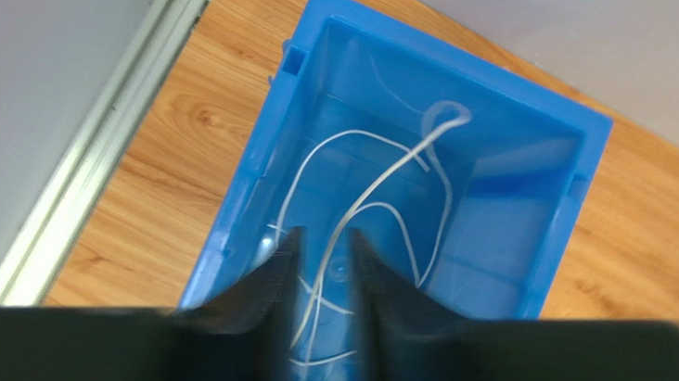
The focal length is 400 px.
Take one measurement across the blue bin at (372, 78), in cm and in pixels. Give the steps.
Actual size ≈ 15.0 cm
Opposite edges: (246, 145), (555, 270)
Size in the image = √((555 − 246)² + (270 − 145)²) = 333 px
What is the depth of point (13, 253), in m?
0.30
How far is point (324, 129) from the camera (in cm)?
28.5
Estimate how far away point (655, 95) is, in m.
0.27
